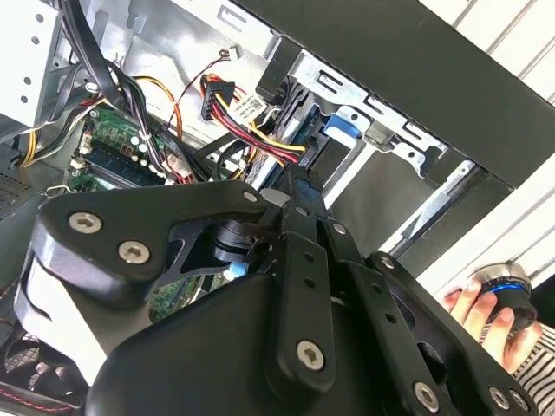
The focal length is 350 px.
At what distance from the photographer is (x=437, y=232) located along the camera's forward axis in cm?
17.8

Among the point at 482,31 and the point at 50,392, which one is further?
the point at 50,392

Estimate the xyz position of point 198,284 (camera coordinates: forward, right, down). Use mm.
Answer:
(350, -79, 80)

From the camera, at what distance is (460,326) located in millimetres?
99

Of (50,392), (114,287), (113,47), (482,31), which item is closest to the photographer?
(114,287)

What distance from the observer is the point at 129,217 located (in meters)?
0.079

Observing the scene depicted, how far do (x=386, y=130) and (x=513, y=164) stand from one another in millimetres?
60

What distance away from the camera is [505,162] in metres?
0.156

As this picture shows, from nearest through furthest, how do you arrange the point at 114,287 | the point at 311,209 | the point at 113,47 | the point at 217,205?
1. the point at 114,287
2. the point at 217,205
3. the point at 311,209
4. the point at 113,47

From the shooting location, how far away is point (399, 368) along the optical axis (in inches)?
2.69

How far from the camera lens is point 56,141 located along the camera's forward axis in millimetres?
327

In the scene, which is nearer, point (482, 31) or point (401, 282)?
point (401, 282)

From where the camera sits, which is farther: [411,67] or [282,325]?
[411,67]

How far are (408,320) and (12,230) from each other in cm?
35.3

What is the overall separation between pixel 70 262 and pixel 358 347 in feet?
0.209

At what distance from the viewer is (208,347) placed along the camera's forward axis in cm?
6.3

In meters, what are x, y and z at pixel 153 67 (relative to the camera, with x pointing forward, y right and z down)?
(0.310, -0.111, -0.126)

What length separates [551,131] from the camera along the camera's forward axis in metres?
0.149

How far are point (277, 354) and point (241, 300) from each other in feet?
0.061

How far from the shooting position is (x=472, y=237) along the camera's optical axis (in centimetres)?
38.7

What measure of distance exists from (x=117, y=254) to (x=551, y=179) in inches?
16.53

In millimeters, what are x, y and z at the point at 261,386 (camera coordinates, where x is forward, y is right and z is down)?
(60, -3, 32)

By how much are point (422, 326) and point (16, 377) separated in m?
0.383
